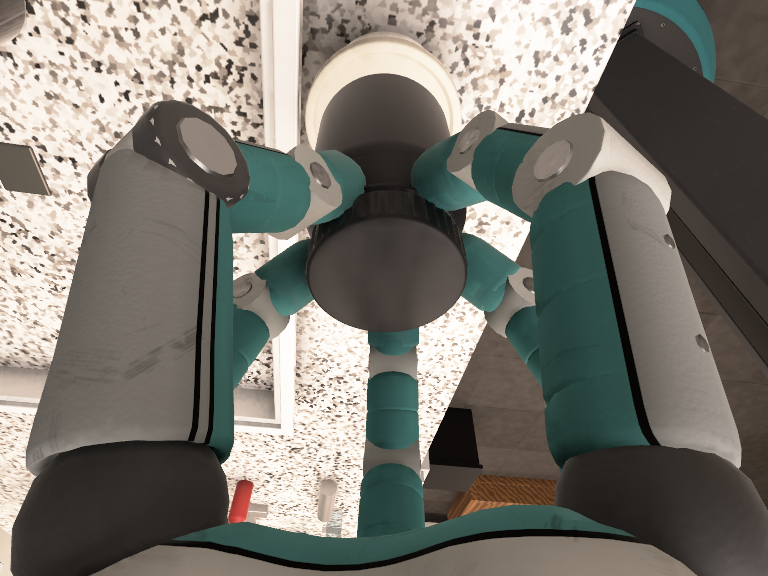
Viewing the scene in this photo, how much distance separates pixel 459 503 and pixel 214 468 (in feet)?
10.35

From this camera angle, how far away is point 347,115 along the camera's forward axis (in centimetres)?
14.8

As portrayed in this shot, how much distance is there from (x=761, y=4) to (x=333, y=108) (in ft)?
4.51

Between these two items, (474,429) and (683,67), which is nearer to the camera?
(683,67)

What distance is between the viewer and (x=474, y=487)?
8.801 ft

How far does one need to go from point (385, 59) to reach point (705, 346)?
0.24 m

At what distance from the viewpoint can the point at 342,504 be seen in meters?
0.81

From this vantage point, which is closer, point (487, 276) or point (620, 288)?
point (620, 288)

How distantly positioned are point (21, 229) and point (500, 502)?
2808 millimetres

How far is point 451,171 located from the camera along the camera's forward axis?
10.2cm

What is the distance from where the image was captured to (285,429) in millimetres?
533

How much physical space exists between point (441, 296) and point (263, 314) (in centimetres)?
5.3

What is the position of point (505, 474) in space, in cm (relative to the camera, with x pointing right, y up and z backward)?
(75.4, -115.7, -274.6)

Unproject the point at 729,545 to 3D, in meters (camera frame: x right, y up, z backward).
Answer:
(0.028, -0.021, -0.036)

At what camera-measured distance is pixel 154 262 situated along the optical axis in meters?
0.05

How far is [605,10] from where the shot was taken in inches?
10.67

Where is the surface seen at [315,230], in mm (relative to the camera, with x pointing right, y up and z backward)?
(-19, 16, -126)

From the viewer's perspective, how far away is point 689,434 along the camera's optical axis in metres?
0.04

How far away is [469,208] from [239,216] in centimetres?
31.3

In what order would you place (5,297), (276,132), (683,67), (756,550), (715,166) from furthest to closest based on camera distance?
1. (683,67)
2. (715,166)
3. (5,297)
4. (276,132)
5. (756,550)

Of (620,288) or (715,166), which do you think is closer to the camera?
(620,288)

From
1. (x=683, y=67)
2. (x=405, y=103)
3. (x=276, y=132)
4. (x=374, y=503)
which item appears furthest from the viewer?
(x=683, y=67)

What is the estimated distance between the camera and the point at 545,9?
271mm
